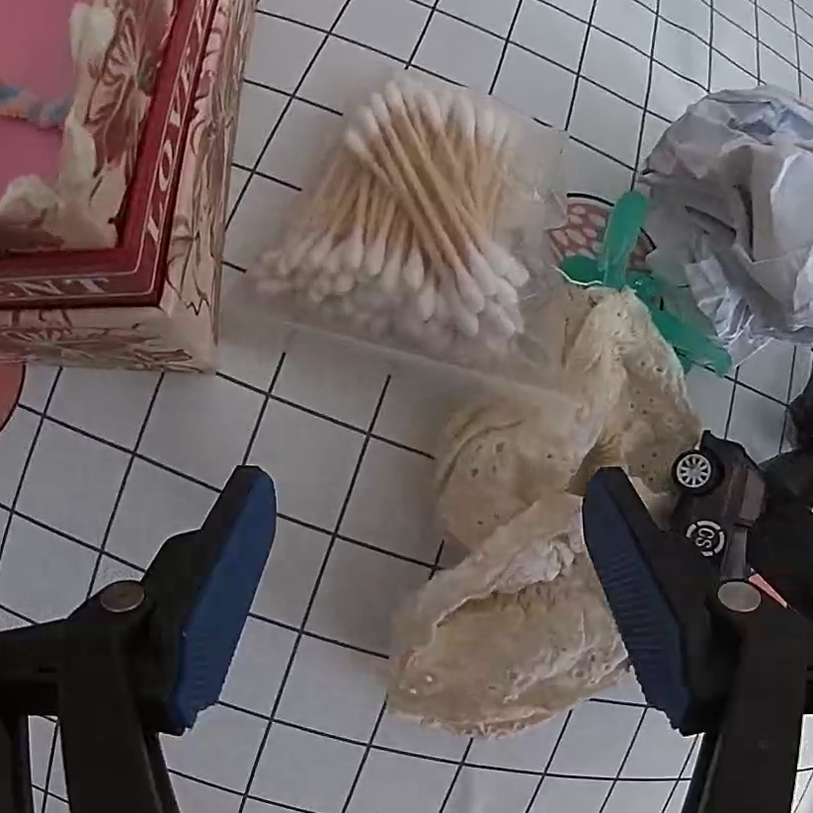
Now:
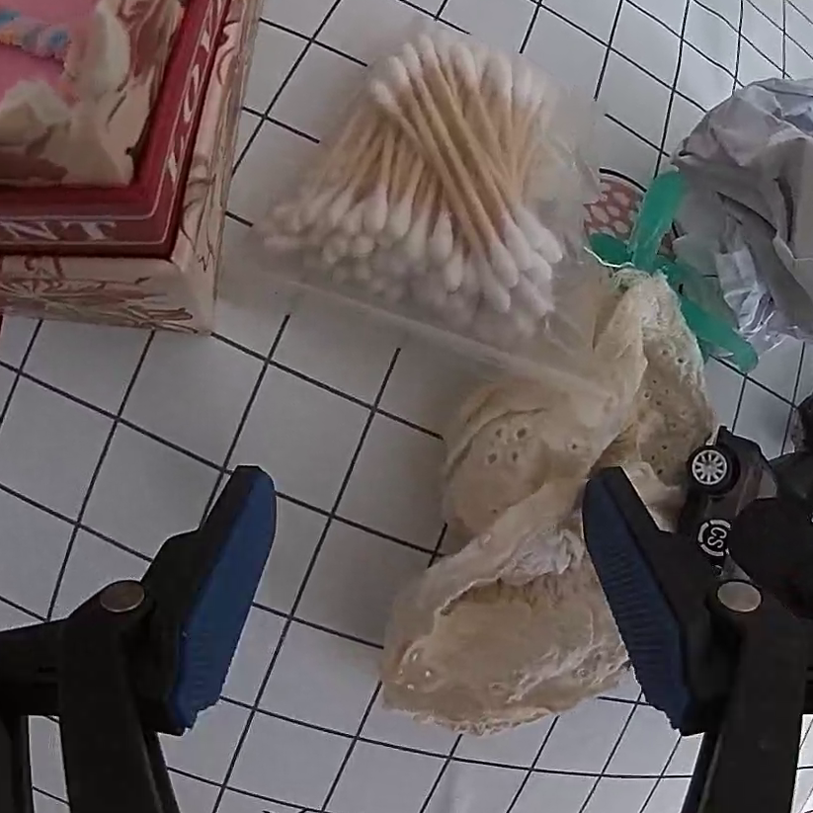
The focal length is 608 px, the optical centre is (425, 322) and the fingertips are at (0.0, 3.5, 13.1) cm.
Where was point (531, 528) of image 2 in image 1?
[522, 543]
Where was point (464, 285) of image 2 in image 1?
[437, 314]
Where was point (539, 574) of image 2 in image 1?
[531, 582]
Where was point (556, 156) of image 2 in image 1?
[520, 187]
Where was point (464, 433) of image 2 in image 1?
[449, 451]
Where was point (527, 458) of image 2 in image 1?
[506, 470]
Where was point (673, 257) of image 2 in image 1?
[648, 271]
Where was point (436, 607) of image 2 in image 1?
[435, 617]
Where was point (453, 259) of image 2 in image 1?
[425, 290]
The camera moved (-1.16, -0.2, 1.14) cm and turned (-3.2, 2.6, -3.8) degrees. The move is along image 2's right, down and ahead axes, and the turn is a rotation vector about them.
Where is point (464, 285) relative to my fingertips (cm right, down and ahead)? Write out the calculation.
Same point in image 1: (437, 314)
Lens distortion: small
Corrected for the turn = (437, 314) rotated by (3.2, -2.6, 3.8) degrees = (411, 280)
Disparity in x = 411 − 464 = -53 px
Pixels from centre = 411 − 425 = -14 px
Depth = (focal length × move right − pixels from centre × move ahead) ÷ disparity = (608 × (-1.16) − (-14) × 1.14) ÷ (-53) = (-705.28 − (-15.96)) ÷ (-53) = -689.32 ÷ (-53) = 13.0 cm
Right of the camera = (x − centre x) × depth ÷ focal length = (464 − 425) × 13.0 ÷ 608 = 0.8 cm
Down from the camera = (y − centre y) × depth ÷ focal length = (285 − 322) × 13.0 ÷ 608 = -0.8 cm
Offset = (right, down, depth) − fingertips = (0.8, -0.8, 13.0) − (0.0, 3.5, 13.1) = (0.8, -4.3, -0.1) cm
Would closing now pinch that exact spot? no
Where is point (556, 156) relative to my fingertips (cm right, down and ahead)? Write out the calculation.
Same point in image 1: (520, 187)
Lens distortion: small
Corrected for the turn = (520, 187) rotated by (3.2, -2.6, 3.8) degrees = (503, 158)
Disparity in x = 503 − 556 = -53 px
Pixels from centre = 503 − 425 = 78 px
Depth = (focal length × move right − pixels from centre × move ahead) ÷ disparity = (608 × (-1.16) − 78 × 1.14) ÷ (-53) = (-705.28 − 88.92) ÷ (-53) = -794.2 ÷ (-53) = 15.0 cm
Right of the camera ≈ 3.4 cm
Down from the camera ≈ -4.3 cm
Offset = (right, down, depth) − fingertips = (3.4, -4.3, 15.0) − (0.0, 3.5, 13.1) = (3.4, -7.8, 1.9) cm
Would closing now pinch that exact spot? no
